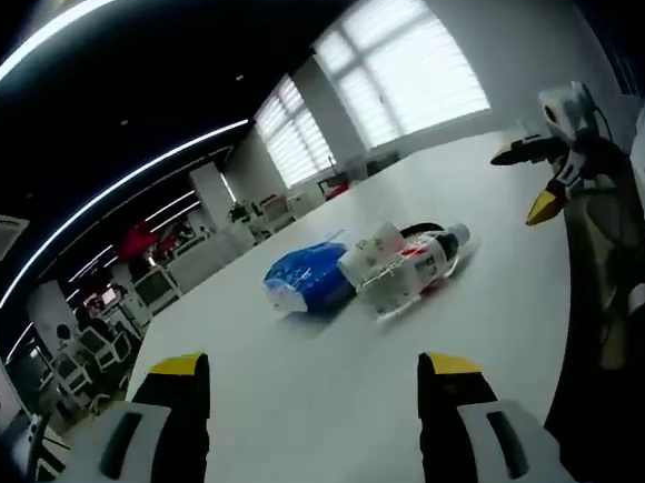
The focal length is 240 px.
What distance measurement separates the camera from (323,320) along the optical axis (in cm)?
33.4

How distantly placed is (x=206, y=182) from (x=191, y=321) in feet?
18.583

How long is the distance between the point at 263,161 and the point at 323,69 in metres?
2.948

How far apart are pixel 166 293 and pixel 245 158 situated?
176.99 inches

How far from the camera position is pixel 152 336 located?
0.638 metres

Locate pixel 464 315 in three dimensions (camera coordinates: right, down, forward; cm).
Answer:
(15.1, 7.8, 20.8)

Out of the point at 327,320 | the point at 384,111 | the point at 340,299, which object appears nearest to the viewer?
the point at 327,320

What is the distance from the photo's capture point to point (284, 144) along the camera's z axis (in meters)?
4.245

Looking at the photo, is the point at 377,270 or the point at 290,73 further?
the point at 290,73

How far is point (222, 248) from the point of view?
1.344 metres

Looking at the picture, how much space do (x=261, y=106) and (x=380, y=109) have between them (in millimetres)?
2784

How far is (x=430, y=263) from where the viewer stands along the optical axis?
0.257 m

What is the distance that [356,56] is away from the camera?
2.127 metres

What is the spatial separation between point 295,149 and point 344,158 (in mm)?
1236

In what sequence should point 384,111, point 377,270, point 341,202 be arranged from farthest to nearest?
point 384,111 → point 341,202 → point 377,270

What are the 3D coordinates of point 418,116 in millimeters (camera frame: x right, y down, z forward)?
(1018, -1334, 2089)

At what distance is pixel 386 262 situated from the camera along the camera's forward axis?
0.936ft

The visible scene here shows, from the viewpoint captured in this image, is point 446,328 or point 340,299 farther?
point 340,299

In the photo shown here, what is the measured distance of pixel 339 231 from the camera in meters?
0.715

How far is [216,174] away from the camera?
5.531 meters

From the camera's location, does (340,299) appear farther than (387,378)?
Yes

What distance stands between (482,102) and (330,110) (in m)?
2.045

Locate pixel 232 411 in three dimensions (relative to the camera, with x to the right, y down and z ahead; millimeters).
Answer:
(-111, 210, 221)
